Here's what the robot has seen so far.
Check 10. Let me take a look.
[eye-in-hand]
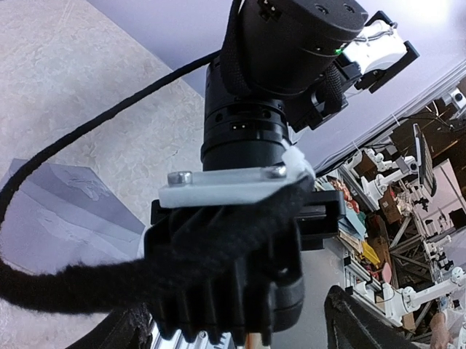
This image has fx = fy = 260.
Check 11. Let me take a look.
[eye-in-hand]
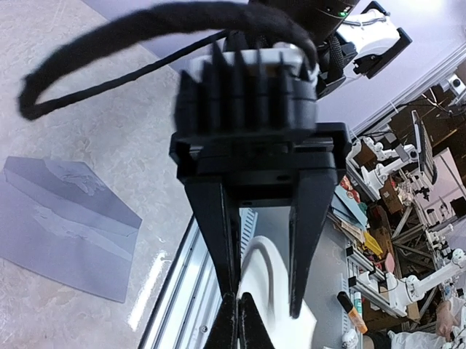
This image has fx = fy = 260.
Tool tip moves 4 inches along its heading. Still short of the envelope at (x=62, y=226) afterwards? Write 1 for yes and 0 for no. 1
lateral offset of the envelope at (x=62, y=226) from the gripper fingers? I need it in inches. 8.7 inches to the left
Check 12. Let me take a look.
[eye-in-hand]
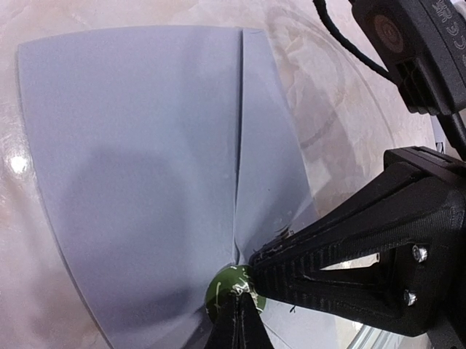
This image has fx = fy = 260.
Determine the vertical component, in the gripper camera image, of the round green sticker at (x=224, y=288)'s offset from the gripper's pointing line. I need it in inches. 0.3 inches up
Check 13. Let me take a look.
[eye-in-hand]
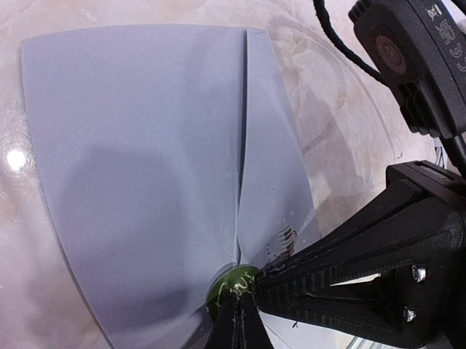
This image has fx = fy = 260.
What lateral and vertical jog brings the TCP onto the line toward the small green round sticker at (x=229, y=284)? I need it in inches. 0.1 inches to the left, then 0.3 inches up
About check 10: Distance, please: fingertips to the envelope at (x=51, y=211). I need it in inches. 11.9 inches
